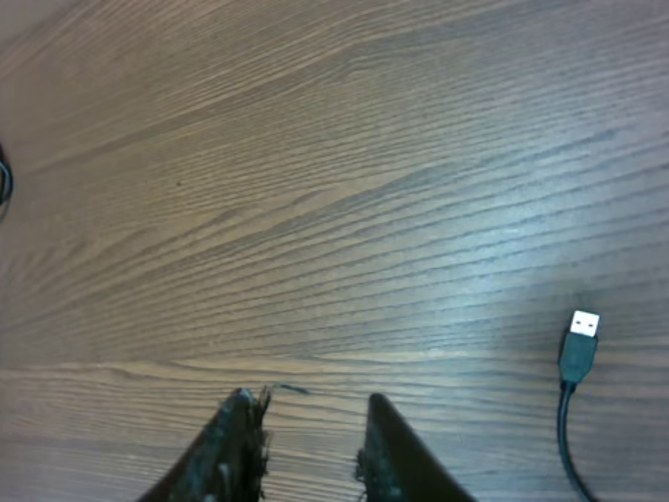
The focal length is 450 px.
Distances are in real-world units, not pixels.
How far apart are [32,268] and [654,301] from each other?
1.794 ft

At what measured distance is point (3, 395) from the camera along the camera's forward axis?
484 millimetres

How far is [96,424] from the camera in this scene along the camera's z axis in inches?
16.60

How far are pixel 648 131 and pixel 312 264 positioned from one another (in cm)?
22.2

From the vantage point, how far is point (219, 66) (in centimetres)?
38.2

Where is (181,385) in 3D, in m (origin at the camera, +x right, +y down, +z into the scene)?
(-0.131, 0.115, 0.382)

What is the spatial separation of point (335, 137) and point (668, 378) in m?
0.251

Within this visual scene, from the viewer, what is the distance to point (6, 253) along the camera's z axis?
0.495 meters

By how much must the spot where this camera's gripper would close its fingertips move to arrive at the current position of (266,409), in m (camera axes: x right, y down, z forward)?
(-0.049, 0.087, 0.252)

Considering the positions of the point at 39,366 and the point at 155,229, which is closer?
the point at 155,229

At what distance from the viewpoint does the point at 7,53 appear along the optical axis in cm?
51.3

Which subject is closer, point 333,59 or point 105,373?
point 333,59

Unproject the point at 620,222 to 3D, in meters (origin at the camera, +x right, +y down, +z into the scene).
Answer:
(0.162, -0.016, 0.259)

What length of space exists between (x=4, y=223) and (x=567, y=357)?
56.8 cm

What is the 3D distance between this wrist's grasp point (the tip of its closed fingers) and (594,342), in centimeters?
20.9

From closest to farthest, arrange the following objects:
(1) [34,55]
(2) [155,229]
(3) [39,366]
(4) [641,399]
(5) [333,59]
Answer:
(4) [641,399] < (5) [333,59] < (2) [155,229] < (3) [39,366] < (1) [34,55]

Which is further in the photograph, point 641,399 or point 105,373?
point 105,373

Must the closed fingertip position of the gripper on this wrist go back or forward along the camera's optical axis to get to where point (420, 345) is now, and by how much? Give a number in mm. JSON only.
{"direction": "forward", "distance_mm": 207}

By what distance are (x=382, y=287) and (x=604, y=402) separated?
5.68 inches

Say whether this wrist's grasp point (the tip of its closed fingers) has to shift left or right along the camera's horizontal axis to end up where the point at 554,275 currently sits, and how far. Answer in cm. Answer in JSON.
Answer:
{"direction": "right", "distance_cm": 13.3}

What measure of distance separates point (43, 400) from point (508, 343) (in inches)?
17.85

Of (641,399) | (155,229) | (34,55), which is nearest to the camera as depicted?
(641,399)

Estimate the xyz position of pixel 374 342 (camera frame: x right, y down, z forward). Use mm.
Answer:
(27, 63, 315)

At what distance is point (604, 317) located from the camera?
0.260m

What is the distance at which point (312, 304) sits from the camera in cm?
33.5

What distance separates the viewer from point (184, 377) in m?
0.381

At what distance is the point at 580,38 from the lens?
0.272 metres
